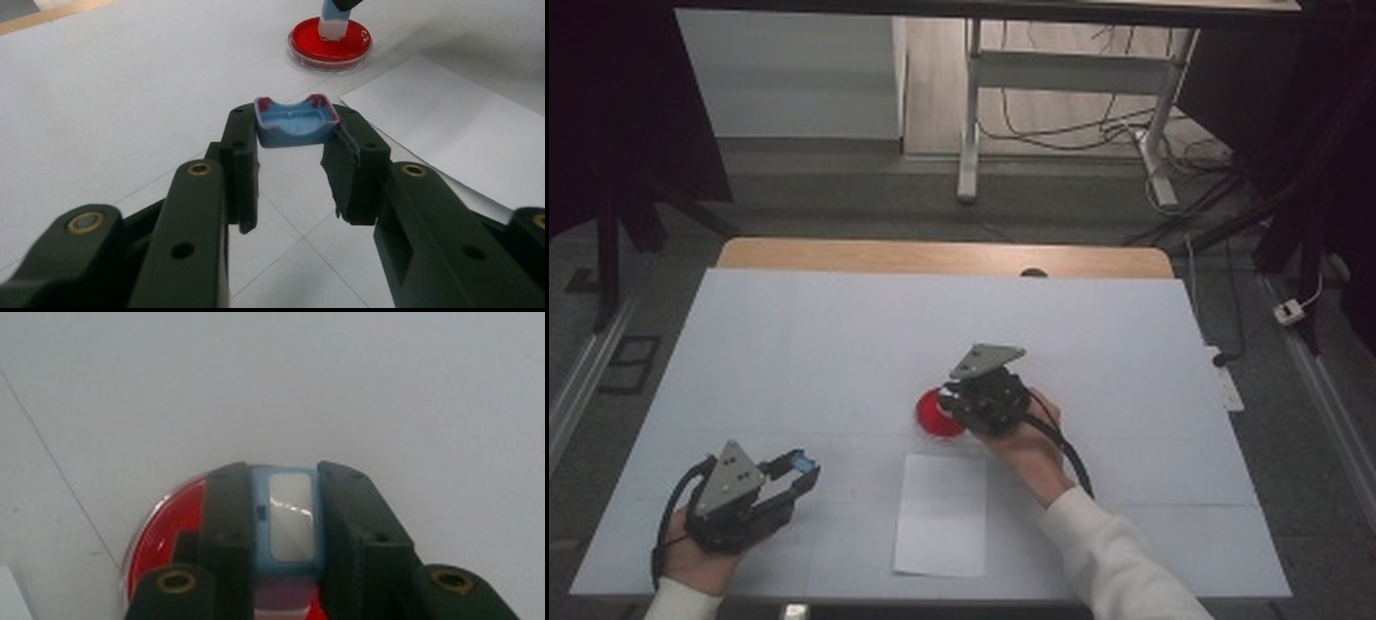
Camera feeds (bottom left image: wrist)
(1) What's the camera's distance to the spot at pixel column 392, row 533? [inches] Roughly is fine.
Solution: 3 inches
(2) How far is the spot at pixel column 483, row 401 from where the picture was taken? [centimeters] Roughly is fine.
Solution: 21 centimeters
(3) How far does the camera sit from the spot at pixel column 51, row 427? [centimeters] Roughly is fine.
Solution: 17 centimeters
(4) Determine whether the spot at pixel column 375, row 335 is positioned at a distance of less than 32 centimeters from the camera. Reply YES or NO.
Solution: YES
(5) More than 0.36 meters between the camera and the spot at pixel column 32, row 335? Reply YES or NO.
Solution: NO
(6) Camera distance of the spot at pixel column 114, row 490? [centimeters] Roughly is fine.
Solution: 16 centimeters
